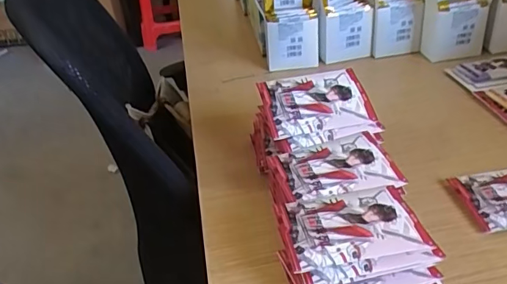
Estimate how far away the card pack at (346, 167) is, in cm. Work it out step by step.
Endpoints: (270, 184), (397, 167)
Actual size: about 11.1 cm
Size in pixels = sqrt((397 - 270)^2 + (184 - 167)^2) = 128 px
Focal length: about 480 px
Distance from the camera = focal length * actual size / size in pixels = 480 * 11.1 / 128 = 41.6 cm
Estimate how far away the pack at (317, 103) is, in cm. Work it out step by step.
Endpoints: (265, 112), (367, 95)
Actual size: about 10.0 cm
Size in pixels = sqrt((367 - 265)^2 + (112 - 95)^2) = 103 px
Distance from the camera = focal length * actual size / size in pixels = 480 * 10.0 / 103 = 46.6 cm
